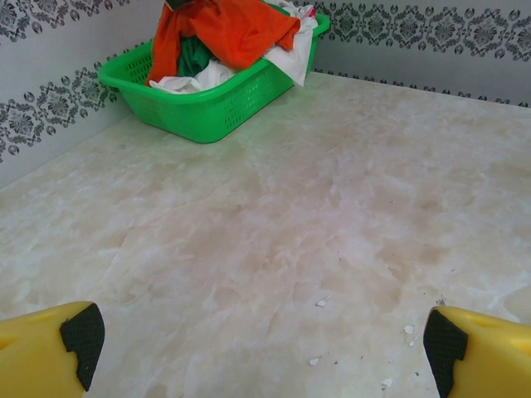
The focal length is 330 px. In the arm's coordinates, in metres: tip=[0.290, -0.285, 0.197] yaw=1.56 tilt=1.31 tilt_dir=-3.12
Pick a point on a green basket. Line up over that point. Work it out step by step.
Green basket: pixel (203, 116)
Going straight down, the gripper lands: below the picture
Error right in the picture ~ -0.094 m
Error up in the picture ~ 0.368 m
Picture right, in the arm's axes = (cos(yaw), sin(yaw)) = (cos(1.56), sin(1.56)) = (0.011, 1.000)
Picture up, in the arm's axes = (-sin(yaw), cos(yaw)) = (-1.000, 0.011)
Move = error right * picture right + error up * picture up = -0.094 * (0.011, 1.000) + 0.368 * (-1.000, 0.011) = (-0.369, -0.090) m
Target = tip + move = (0.290, -0.285) + (-0.369, -0.090) = (-0.079, -0.375) m
Distance to move = sqrt((-0.369)**2 + (-0.090)**2) = 0.380 m
Already lined up (within 0.02 m)? 0.380 >= 0.02, so no
